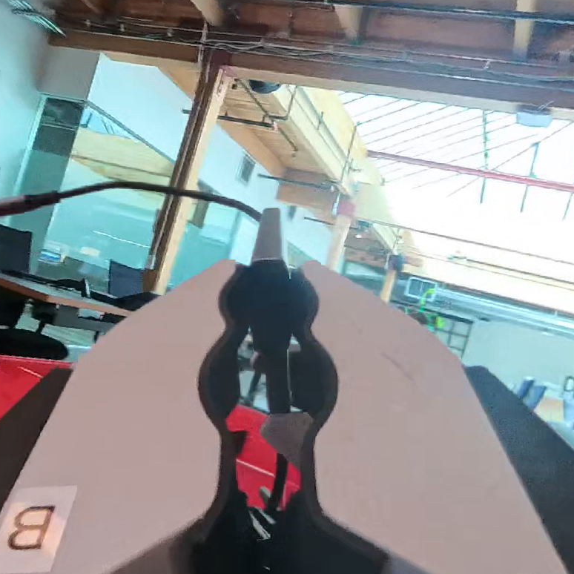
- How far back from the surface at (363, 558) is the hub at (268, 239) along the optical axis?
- Roughly 71mm
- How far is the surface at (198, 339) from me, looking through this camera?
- Roughly 100mm
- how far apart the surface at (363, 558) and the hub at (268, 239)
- Roughly 83mm
